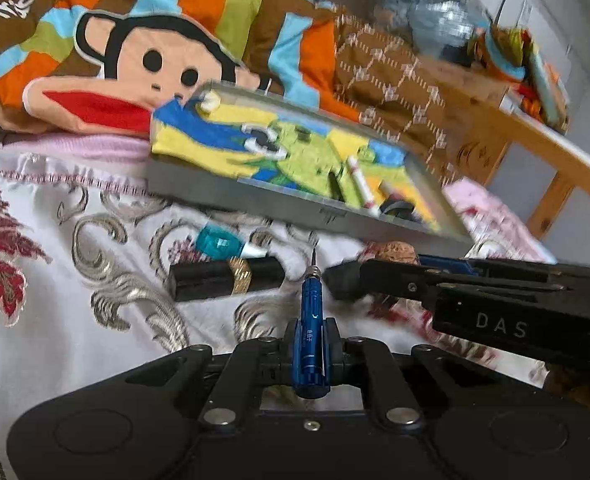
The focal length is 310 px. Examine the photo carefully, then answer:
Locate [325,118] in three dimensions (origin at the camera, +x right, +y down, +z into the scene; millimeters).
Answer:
(48, -198, 479)

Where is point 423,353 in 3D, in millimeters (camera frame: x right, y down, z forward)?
(40, 35, 87)

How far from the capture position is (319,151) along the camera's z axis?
0.428 m

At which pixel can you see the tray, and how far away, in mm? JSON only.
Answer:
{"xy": [208, 188], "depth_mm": 260}

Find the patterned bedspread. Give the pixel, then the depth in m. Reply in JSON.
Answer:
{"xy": [58, 297], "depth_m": 0.143}

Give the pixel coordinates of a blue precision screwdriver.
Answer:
(310,297)

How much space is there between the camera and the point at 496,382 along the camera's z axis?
0.203ft

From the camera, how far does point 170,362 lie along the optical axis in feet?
0.272

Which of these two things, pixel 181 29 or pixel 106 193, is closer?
pixel 106 193

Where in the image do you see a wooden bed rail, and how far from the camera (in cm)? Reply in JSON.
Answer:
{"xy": [558, 163], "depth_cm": 45.4}

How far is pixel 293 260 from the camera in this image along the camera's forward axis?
0.254m

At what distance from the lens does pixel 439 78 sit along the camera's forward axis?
29.95 inches

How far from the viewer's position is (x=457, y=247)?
1.057 feet

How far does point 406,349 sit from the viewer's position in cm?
20.4

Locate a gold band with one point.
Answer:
(241, 276)

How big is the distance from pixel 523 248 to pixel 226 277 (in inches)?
18.67

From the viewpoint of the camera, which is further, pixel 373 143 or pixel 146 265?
pixel 373 143

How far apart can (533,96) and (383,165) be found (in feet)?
1.919

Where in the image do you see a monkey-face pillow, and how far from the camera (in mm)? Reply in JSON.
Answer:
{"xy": [141, 67], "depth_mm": 357}

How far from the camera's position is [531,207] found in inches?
20.79

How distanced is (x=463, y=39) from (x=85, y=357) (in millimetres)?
1137

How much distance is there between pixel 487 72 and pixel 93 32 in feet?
2.914

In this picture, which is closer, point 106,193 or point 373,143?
point 106,193
